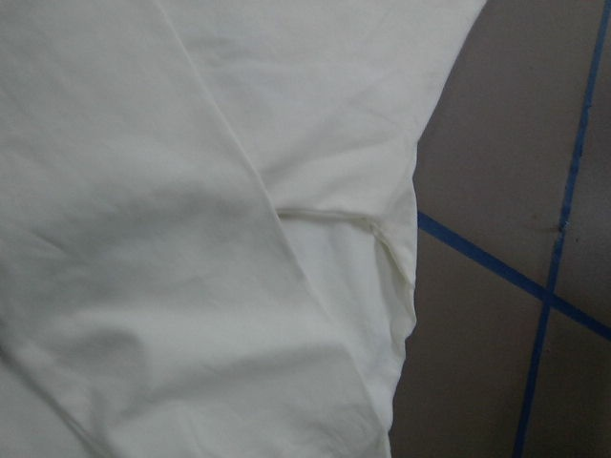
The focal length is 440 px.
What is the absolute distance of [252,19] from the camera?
8.86 inches

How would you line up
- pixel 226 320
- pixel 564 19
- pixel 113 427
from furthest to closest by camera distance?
pixel 564 19
pixel 226 320
pixel 113 427

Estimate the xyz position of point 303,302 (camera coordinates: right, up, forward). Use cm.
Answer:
(-0.1, -3.7, 23.2)

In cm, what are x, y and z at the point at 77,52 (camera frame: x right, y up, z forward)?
(-9.5, 7.5, 18.4)

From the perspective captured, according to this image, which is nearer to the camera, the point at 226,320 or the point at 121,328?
the point at 121,328

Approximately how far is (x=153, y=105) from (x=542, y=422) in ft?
1.157

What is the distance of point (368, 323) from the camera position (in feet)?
0.831

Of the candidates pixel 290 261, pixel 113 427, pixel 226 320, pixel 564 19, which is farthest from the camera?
pixel 564 19

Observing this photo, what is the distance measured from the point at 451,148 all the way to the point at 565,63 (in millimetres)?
169

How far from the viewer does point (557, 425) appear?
349mm

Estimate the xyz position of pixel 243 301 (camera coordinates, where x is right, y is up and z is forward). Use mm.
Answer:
(-30, -34, 217)

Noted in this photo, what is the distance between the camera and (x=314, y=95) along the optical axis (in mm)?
241

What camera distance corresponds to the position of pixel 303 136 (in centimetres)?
23.5

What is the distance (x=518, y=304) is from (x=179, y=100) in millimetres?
276

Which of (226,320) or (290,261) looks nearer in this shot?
(226,320)

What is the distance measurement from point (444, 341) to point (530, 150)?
0.552ft

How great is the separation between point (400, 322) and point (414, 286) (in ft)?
0.080

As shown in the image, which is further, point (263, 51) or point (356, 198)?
point (356, 198)

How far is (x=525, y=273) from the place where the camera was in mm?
336

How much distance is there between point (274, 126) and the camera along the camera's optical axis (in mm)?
228

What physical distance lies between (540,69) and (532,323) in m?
0.203

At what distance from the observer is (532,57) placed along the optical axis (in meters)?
0.351

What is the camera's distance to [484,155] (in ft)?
1.039
